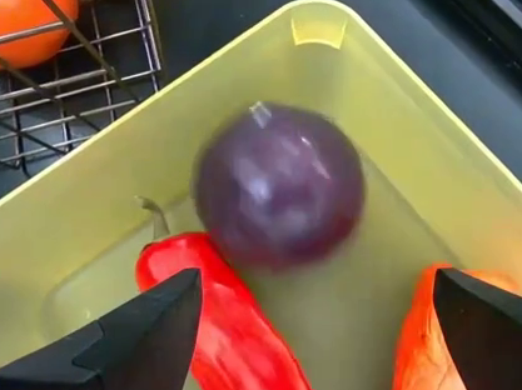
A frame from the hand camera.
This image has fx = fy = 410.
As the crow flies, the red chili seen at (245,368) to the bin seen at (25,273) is 10 centimeters.
